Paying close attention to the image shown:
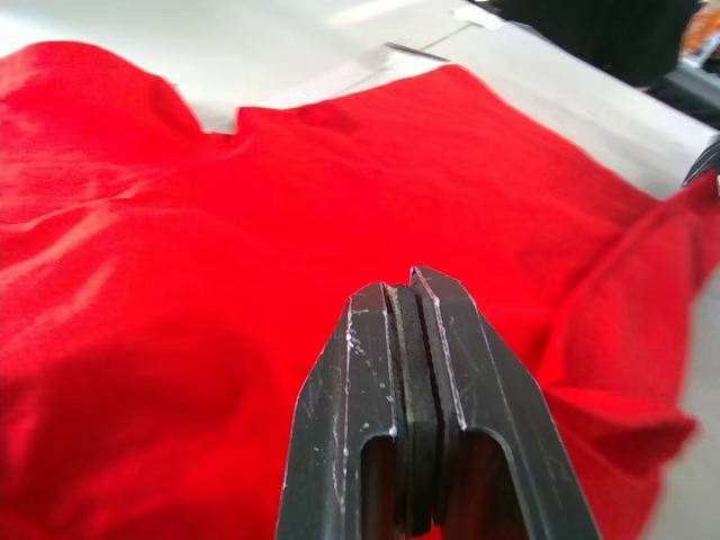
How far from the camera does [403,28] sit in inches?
16.64

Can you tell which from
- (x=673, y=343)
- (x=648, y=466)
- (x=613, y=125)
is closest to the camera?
(x=648, y=466)

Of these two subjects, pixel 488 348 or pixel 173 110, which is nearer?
pixel 488 348

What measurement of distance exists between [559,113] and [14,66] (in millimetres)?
393

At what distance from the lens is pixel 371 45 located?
0.358 m

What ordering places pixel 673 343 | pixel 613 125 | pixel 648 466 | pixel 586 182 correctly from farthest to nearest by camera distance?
pixel 613 125 > pixel 586 182 > pixel 673 343 > pixel 648 466

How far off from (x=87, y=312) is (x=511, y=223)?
19.1cm

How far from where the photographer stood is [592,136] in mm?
379

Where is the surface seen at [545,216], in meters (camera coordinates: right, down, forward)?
(0.100, -0.028, 0.240)

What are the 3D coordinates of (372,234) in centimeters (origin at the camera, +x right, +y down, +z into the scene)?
(0.5, -1.5, 19.3)

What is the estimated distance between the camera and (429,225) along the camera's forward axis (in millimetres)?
210

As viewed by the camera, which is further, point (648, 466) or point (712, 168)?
point (712, 168)

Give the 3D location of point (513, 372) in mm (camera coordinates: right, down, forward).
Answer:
(21, 15, 62)

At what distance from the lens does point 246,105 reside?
0.225 m

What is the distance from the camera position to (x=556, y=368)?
0.524ft

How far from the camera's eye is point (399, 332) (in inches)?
2.76

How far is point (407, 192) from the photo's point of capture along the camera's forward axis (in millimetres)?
221

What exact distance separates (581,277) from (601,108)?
0.323m

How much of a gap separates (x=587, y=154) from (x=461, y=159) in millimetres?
137

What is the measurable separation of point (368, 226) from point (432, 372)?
136 millimetres

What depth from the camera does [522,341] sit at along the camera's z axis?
171 mm

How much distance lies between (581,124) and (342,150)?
0.887 ft
